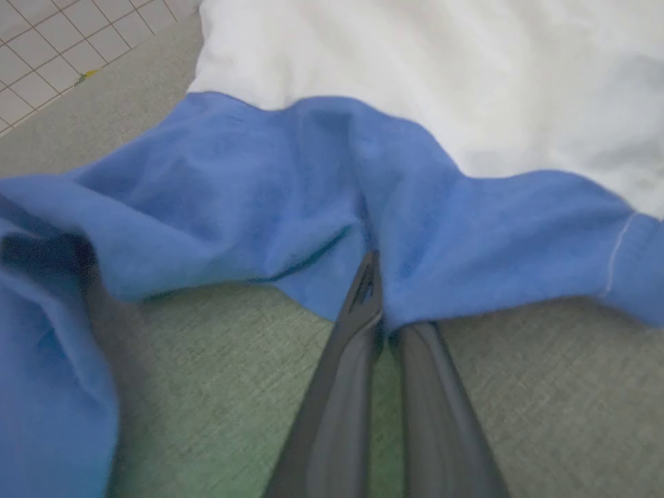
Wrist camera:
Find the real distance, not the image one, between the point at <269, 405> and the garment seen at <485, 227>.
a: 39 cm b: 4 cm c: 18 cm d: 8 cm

d

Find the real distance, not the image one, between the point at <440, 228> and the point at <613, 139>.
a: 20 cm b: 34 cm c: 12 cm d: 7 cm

d

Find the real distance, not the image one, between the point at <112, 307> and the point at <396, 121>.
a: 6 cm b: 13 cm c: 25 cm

b

